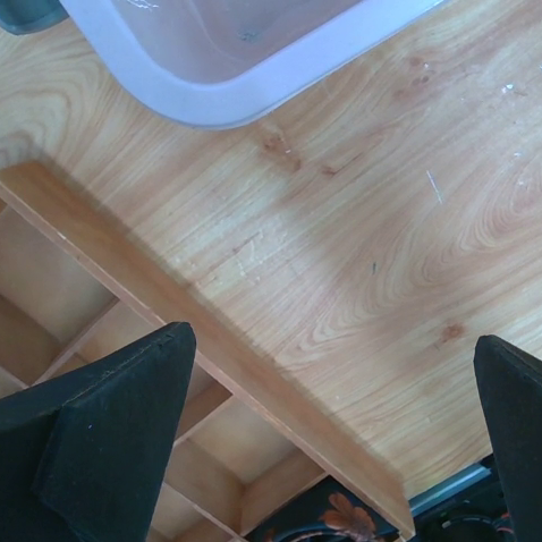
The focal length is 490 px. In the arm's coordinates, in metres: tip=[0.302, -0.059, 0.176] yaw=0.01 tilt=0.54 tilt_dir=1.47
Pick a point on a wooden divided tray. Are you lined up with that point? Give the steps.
Wooden divided tray: pixel (30, 289)
Going straight down, the gripper lands at: (318, 219)
Error right in the picture ≈ -0.181 m
Error up in the picture ≈ -0.044 m
Picture right, in the arm's axes = (cos(yaw), sin(yaw)) = (cos(0.01), sin(0.01)) = (1.000, 0.010)
Picture up, in the arm's axes = (-sin(yaw), cos(yaw)) = (-0.010, 1.000)
Move = error right × picture right + error up × picture up = -0.181 × (1.000, 0.010) + (-0.044) × (-0.010, 1.000) = (-0.181, -0.046) m
Target = tip + move = (0.302, -0.059) + (-0.181, -0.046) = (0.121, -0.105) m
Distance to move = √((-0.181)² + (-0.046)²) = 0.187 m
Lined up (within 0.02 m)? 0.187 ≥ 0.02, so no
